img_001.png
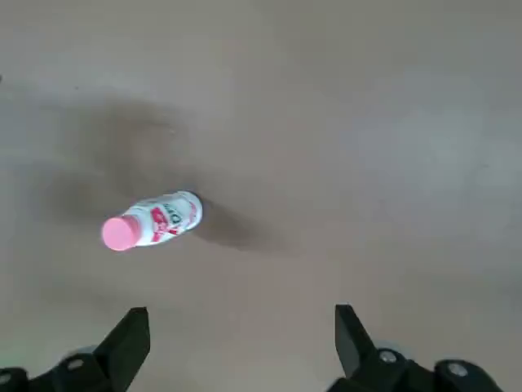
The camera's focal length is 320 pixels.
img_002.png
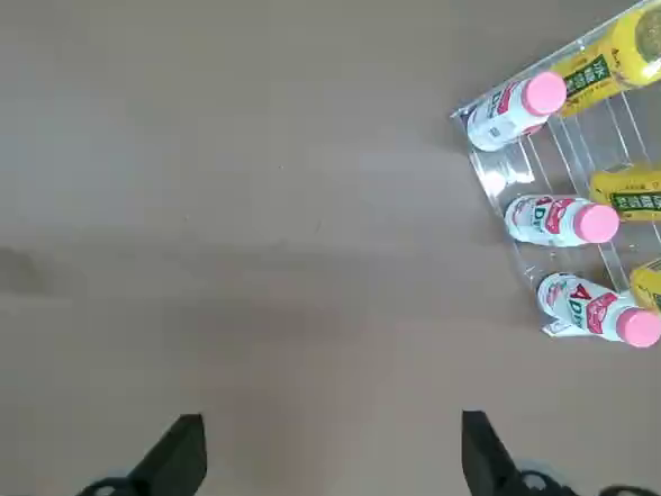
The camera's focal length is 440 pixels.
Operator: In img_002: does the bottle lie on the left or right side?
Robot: right
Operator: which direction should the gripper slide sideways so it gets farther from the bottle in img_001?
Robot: right
